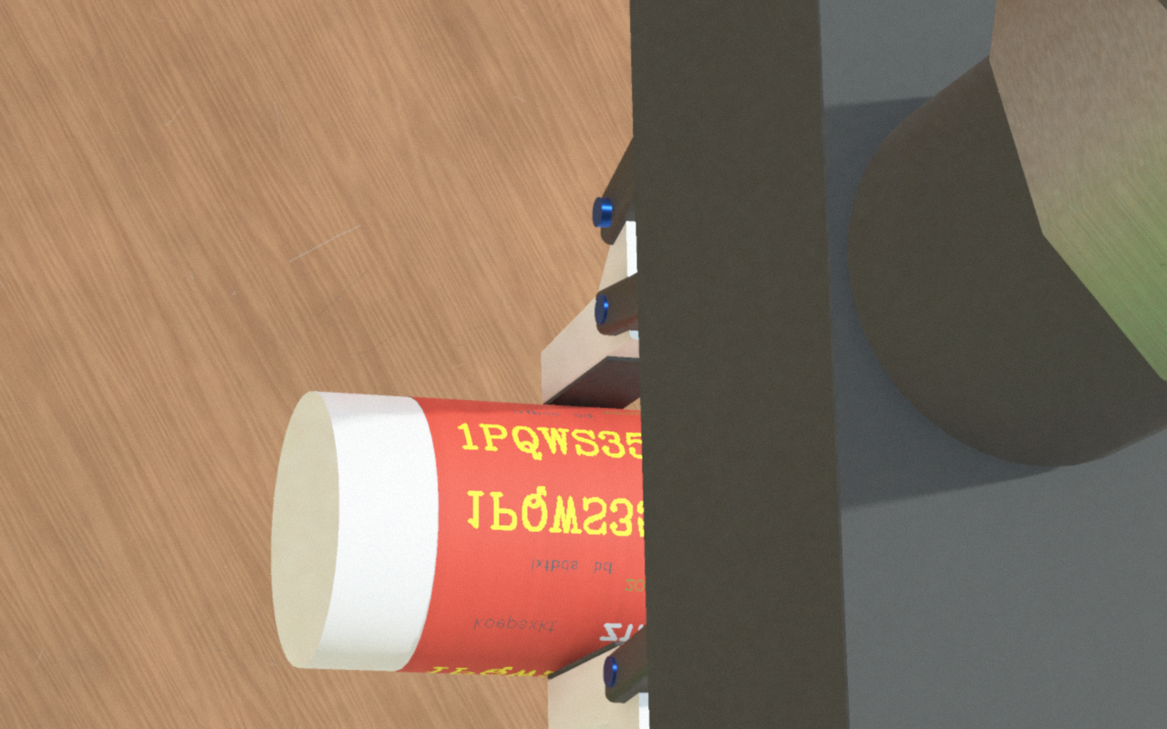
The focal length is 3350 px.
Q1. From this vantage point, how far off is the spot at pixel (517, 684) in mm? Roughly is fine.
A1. ~1494 mm

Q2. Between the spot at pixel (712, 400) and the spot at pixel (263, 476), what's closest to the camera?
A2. The spot at pixel (712, 400)

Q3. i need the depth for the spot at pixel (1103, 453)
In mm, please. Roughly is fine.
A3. ~371 mm

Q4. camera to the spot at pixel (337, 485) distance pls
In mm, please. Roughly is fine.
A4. ~491 mm

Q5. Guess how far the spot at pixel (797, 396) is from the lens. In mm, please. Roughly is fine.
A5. ~381 mm

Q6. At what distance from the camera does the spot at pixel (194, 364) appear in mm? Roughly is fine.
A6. ~1494 mm

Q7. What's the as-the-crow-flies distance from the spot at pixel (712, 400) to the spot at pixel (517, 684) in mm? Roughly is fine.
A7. ~1097 mm

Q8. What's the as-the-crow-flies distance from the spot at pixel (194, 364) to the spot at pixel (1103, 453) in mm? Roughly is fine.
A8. ~1146 mm

